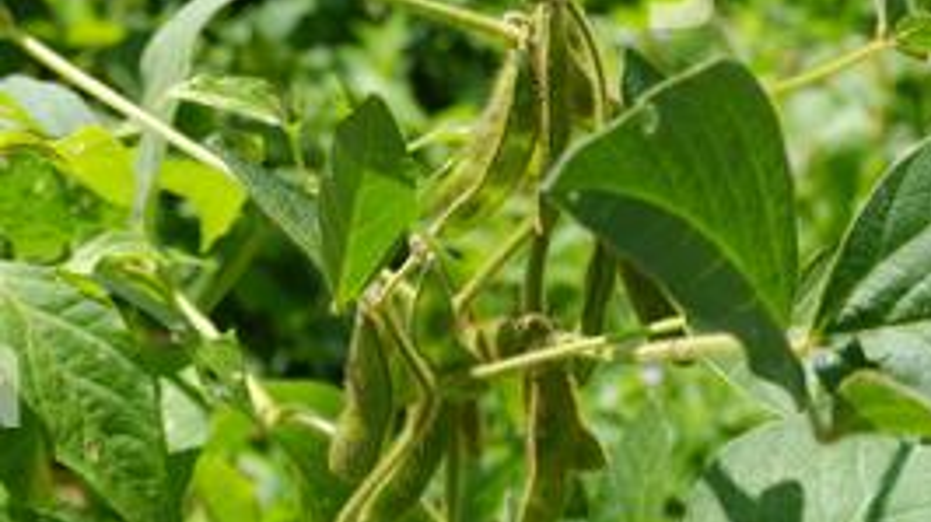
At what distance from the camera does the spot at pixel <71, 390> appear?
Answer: The spot at pixel <71, 390> has a depth from the camera of 825 mm.
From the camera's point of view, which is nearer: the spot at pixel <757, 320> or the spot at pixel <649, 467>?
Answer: Of the spot at pixel <757, 320> and the spot at pixel <649, 467>, the shallower in depth is the spot at pixel <757, 320>.
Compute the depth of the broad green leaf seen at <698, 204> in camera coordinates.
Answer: The picture puts the broad green leaf seen at <698, 204> at a depth of 703 mm.
